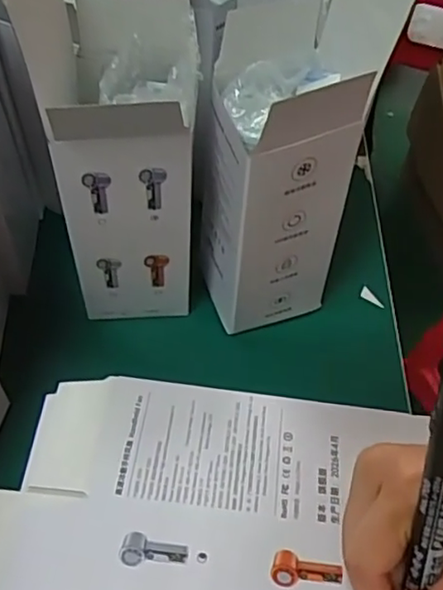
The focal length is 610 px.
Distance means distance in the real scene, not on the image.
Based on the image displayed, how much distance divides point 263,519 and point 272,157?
17.8 centimetres

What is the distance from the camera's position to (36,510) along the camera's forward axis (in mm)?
297

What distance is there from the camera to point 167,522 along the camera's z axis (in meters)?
0.29

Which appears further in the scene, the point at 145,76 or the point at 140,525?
the point at 145,76

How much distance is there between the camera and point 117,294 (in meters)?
0.41

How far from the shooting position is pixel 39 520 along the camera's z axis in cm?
29.4

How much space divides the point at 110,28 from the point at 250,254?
0.476ft

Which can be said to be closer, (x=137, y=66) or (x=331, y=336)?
(x=137, y=66)

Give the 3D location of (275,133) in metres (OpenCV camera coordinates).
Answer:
(0.026, -0.077, 0.292)

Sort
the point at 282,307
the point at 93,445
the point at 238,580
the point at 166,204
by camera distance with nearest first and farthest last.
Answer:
the point at 238,580
the point at 93,445
the point at 166,204
the point at 282,307

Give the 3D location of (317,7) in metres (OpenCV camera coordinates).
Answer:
(0.053, -0.160, 0.341)

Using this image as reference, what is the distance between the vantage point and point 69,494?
0.982 feet

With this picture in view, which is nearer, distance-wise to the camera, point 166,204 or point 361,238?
point 166,204

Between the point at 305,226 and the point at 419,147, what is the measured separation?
108.0 centimetres

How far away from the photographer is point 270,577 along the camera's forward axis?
28.0cm

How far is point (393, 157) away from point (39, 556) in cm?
164.7

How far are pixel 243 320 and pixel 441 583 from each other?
0.732 ft

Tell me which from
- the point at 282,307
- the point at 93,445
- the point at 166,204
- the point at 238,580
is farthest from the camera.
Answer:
the point at 282,307

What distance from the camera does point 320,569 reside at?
0.28m

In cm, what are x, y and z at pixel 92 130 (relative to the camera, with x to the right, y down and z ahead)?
(-6.1, -7.8, 29.1)

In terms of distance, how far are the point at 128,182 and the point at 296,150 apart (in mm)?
90

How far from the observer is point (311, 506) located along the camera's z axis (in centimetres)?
29.9

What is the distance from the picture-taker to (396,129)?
1.70 meters
